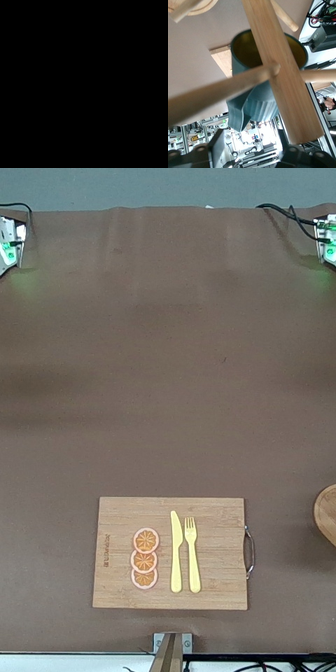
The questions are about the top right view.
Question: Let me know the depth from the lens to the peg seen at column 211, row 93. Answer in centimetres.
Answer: Around 7.2 cm

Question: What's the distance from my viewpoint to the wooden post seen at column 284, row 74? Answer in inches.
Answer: Around 3.9 in

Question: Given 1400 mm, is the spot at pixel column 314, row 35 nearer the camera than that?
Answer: Yes

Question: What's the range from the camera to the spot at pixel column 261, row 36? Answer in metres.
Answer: Around 0.108 m

